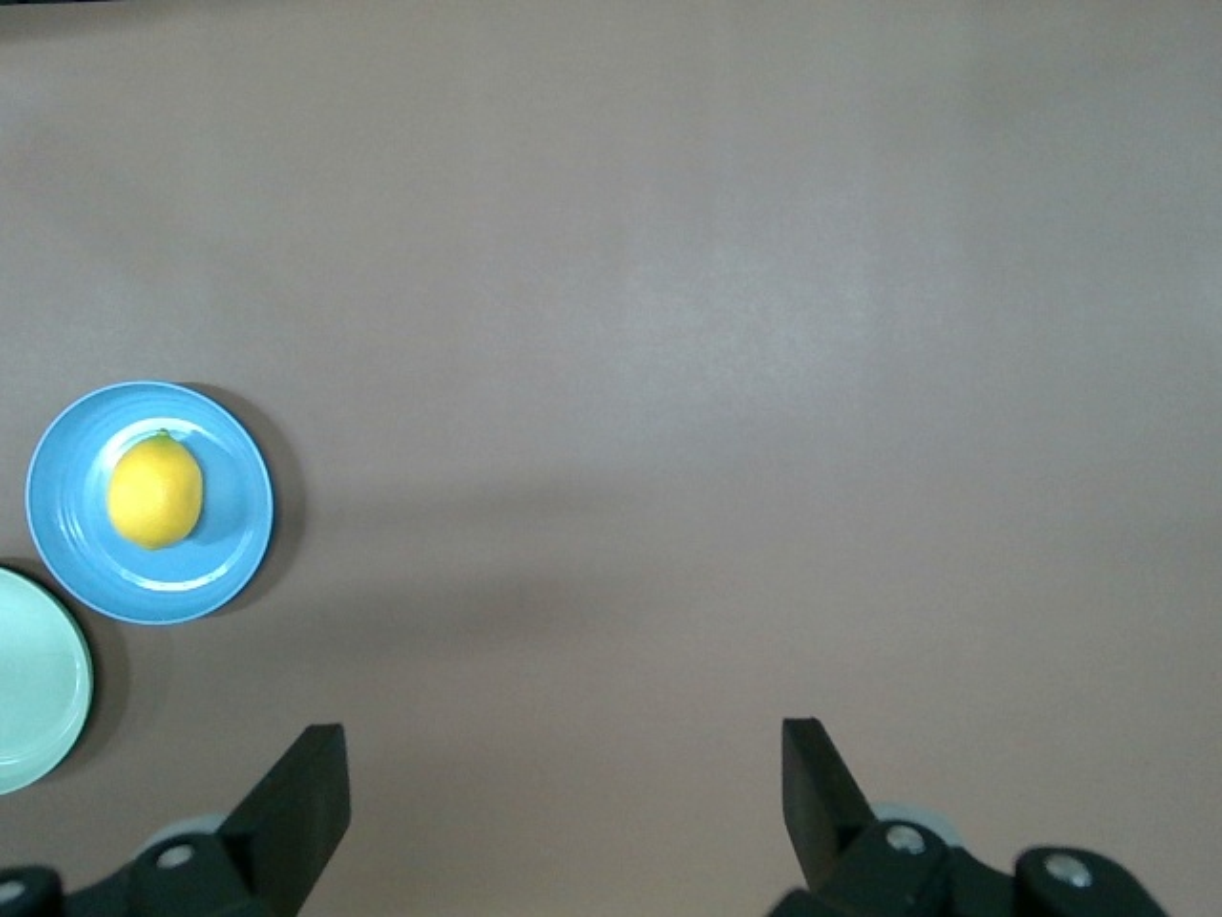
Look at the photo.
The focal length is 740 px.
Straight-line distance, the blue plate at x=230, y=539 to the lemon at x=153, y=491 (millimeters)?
roughly 75mm
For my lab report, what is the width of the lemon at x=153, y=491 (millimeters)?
roughly 77mm
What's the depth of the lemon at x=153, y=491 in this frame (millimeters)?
roughly 550mm
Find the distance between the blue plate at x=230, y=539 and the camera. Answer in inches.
roughly 23.8in
